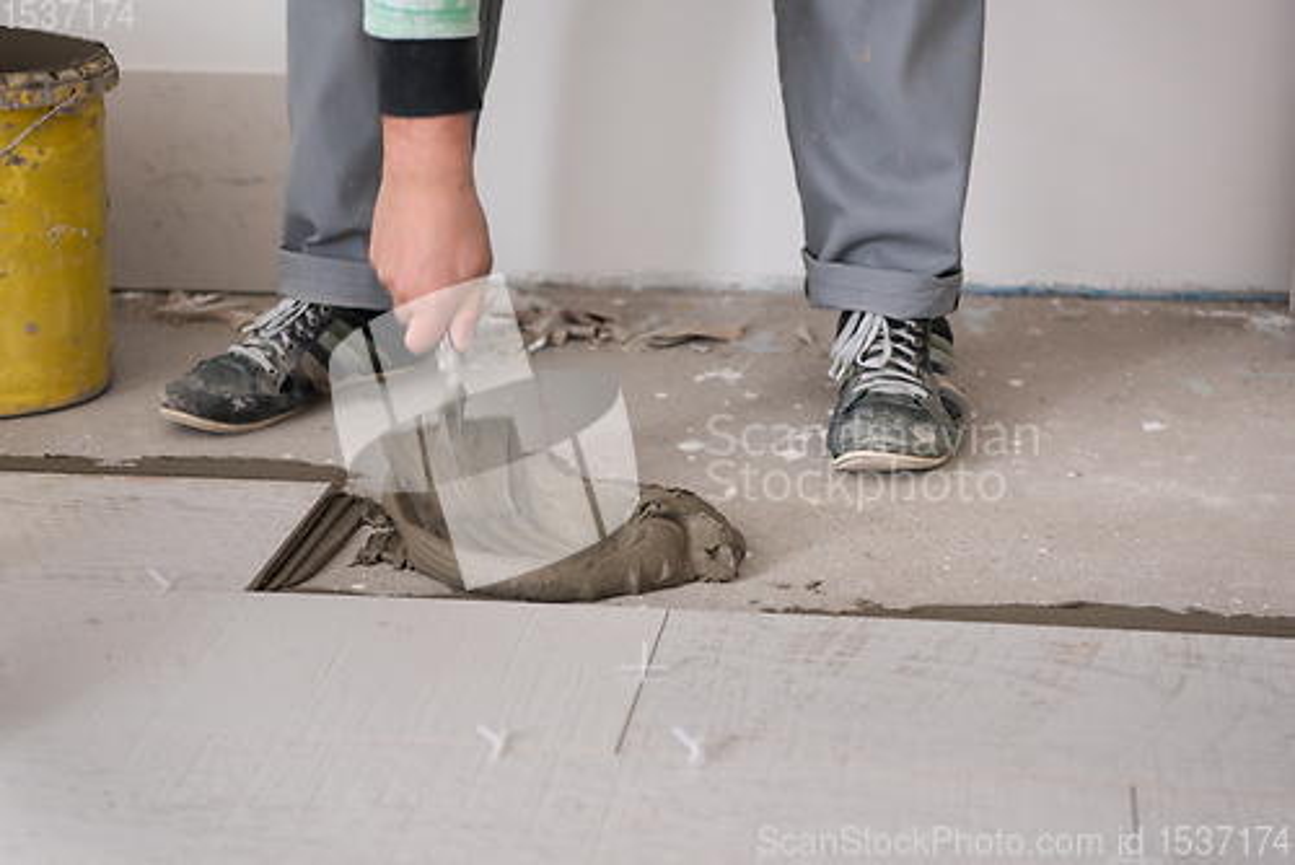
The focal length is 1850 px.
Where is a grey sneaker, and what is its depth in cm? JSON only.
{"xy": [265, 371], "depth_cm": 146.7}
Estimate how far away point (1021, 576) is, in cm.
125.6
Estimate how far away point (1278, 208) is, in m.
1.709
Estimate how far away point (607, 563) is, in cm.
123.4
